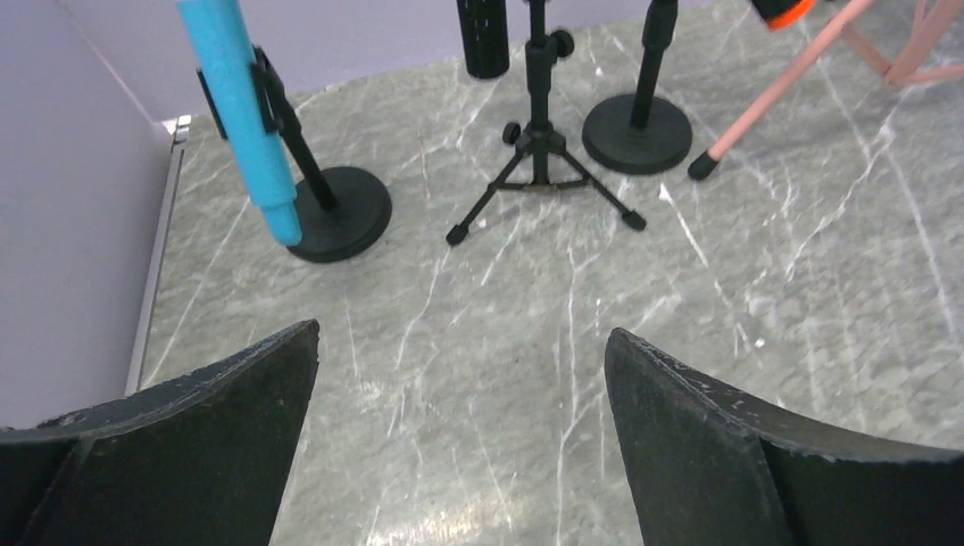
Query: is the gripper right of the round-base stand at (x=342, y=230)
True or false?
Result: True.
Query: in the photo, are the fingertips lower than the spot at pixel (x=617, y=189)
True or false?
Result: True.
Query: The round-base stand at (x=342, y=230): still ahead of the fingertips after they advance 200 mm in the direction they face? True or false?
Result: True.
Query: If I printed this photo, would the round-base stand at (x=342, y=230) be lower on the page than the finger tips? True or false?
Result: False.
